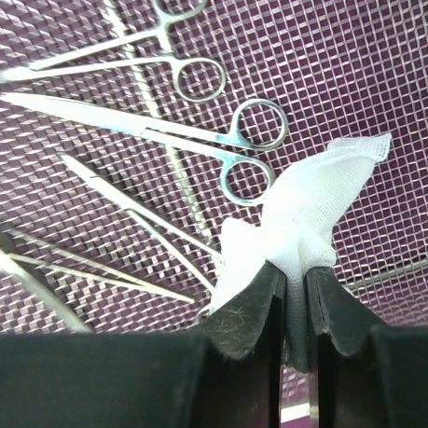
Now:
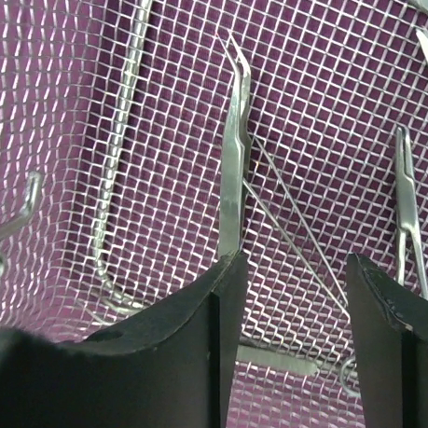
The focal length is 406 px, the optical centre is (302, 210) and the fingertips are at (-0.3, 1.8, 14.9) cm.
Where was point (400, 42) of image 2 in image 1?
[1, 112]
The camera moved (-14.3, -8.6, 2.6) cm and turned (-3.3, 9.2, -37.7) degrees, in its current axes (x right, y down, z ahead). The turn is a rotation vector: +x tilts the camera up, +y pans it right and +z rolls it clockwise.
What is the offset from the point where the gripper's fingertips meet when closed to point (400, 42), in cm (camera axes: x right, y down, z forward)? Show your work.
In image 1: (1, 112)
Lens distortion: small
Without the rotation = (1, 112) rotated by (3.3, -9.2, 37.7) degrees = (38, -140)
Shift in x = 38 - 400 = -362 px
Pixels from centre = 38 - 302 = -264 px
Depth = (focal length * move right - pixels from centre * move ahead) / shift = (406 * (-14.3) - (-264) * 2.6) / (-362) = (-5805.8 - (-686.4)) / (-362) = -5119.4 / (-362) = 14.1 cm
Right of the camera = (x - centre x) * depth / focal length = (400 - 302) * 14.1 / 406 = 3.4 cm
Down from the camera = (y - centre y) * depth / focal length = (42 - 210) * 14.1 / 406 = -5.8 cm
Offset = (right, down, depth) - fingertips = (3.4, -5.8, 14.1) - (-0.3, 1.8, 14.9) = (3.7, -7.6, -0.8) cm
Is that point where the fingertips would close? no
